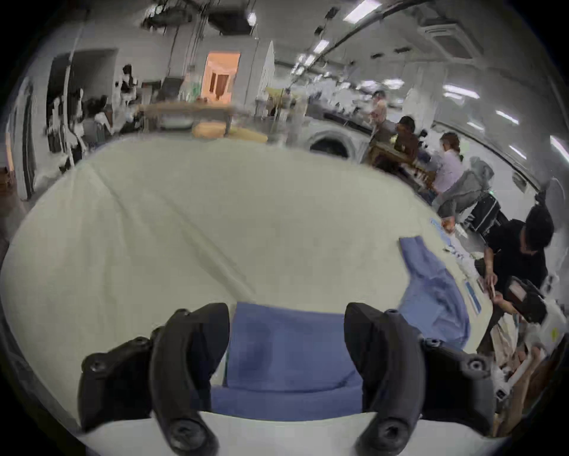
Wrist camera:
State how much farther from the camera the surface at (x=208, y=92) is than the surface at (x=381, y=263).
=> 379.1 cm.
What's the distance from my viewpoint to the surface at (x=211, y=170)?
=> 45.2 cm.
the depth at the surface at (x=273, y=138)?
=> 327.4 cm.
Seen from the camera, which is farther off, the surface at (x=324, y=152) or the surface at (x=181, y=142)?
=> The surface at (x=324, y=152).
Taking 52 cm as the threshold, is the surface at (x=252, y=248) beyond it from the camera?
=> No.
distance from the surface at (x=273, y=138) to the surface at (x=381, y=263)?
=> 358.3 cm.
